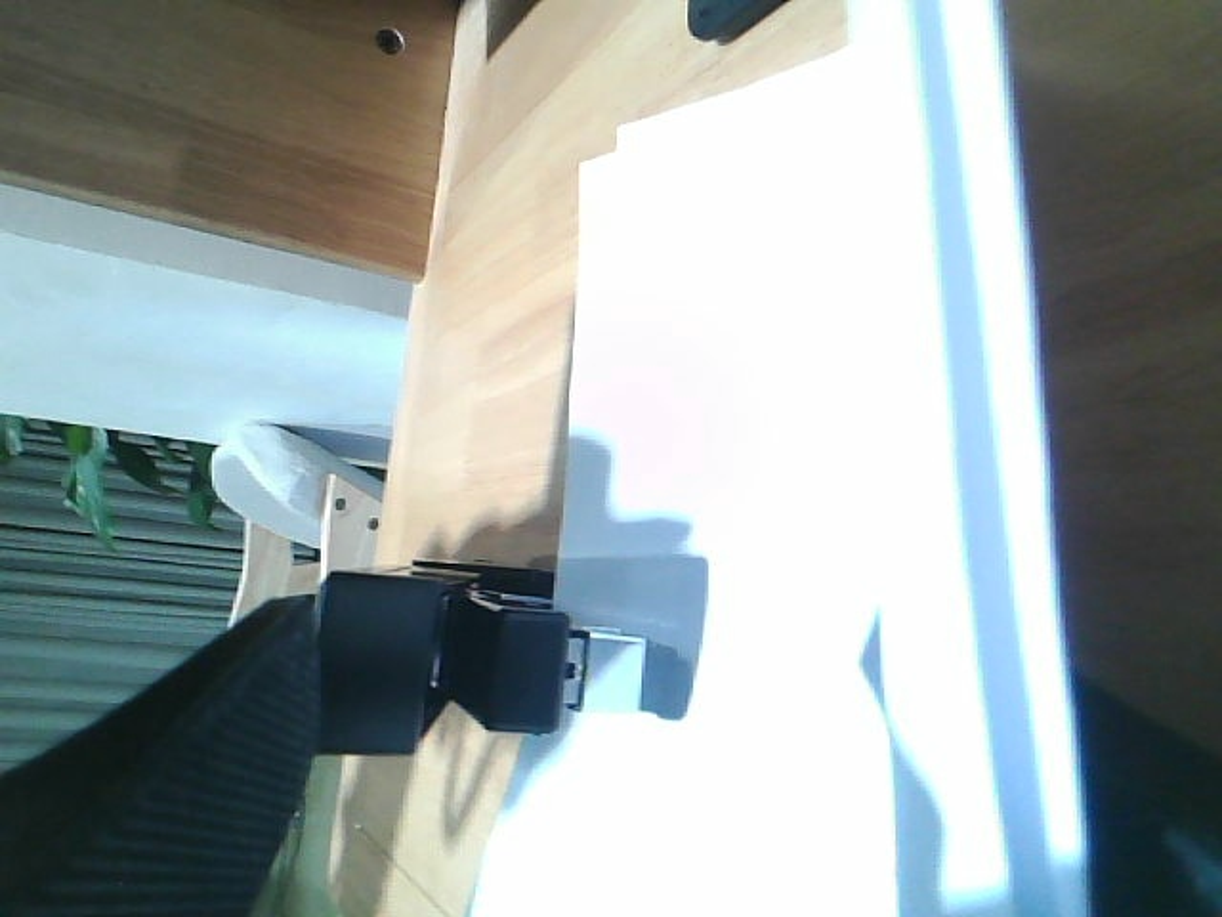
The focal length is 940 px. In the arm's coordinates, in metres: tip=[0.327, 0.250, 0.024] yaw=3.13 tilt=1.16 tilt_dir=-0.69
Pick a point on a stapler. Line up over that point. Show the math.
Stapler: at (499, 669)
Where the gripper would land: (967, 673)
Offset right in the picture ≈ -0.053 m
Offset up in the picture ≈ -0.001 m
Picture right, in the arm's axes = (cos(yaw), sin(yaw)) = (cos(3.13), sin(3.13)) = (-1.000, 0.012)
Picture up, in the arm's axes = (-sin(yaw), cos(yaw)) = (-0.012, -1.000)
Move = offset right × picture right + offset up × picture up = -0.053 × (-1.000, 0.012) + (-0.001) × (-0.012, -1.000) = (0.053, 0.000) m
New position = tip + move = (0.327, 0.250) + (0.053, 0.000) = (0.380, 0.250) m
Distance to move = √(0.053² + 0.000²) = 0.053 m
Lined up before the move (within 0.02 m)? 0.053 ≥ 0.02, so no
